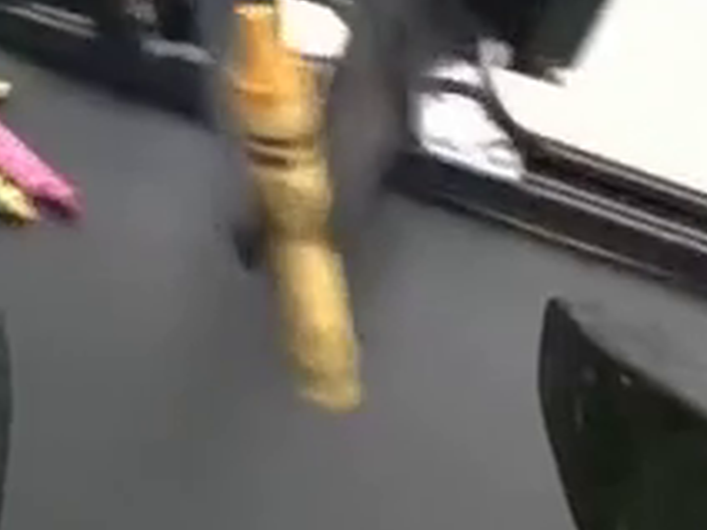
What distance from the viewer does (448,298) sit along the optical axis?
54.0 centimetres

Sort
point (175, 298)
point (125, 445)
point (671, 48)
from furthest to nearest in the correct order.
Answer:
point (671, 48) → point (175, 298) → point (125, 445)

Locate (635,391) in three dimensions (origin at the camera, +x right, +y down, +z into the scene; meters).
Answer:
(0.022, 0.010, 0.095)

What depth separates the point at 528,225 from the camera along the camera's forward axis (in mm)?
616

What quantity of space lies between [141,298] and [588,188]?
30.3 cm

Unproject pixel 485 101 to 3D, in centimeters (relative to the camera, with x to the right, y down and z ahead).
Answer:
(7.4, -9.7, 65.0)

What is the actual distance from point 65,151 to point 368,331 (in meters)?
0.171

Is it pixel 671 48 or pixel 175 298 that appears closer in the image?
pixel 175 298

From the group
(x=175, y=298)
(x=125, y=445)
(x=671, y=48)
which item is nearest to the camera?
(x=125, y=445)

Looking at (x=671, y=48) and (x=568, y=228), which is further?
(x=671, y=48)

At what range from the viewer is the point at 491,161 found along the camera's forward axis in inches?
24.23

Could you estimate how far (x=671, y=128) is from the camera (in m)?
2.956

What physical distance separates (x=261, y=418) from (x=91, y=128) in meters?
0.195

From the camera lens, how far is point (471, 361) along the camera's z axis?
0.508m

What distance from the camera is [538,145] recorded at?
2.122 ft

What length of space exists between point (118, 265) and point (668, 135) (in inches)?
103.26

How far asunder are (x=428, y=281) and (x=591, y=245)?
0.123 m

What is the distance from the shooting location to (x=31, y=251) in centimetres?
45.4

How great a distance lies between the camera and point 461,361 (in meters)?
0.505

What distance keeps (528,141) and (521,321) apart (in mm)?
141

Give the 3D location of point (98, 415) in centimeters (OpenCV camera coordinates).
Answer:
(-9.6, 5.6, 40.1)

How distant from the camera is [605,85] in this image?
3.053 metres
